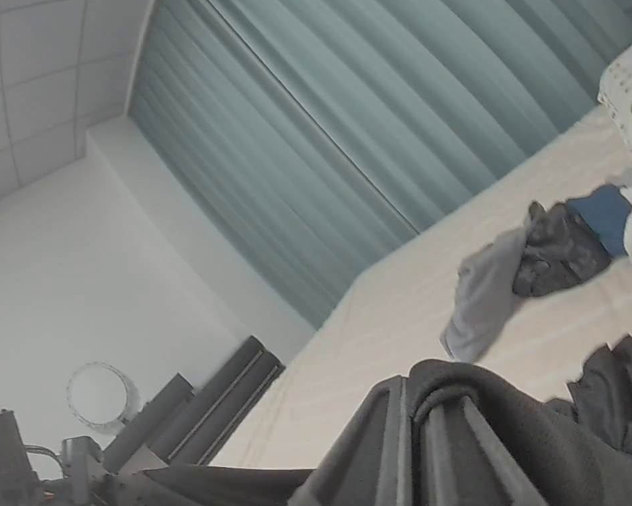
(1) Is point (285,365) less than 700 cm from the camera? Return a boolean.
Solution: True
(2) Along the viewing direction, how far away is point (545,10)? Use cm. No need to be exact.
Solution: 99 cm.
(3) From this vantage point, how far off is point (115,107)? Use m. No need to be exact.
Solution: 3.03 m.
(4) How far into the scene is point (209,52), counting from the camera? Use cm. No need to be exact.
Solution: 217 cm.
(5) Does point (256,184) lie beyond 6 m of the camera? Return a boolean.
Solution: False
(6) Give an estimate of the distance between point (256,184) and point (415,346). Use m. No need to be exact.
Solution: 2.08 m.
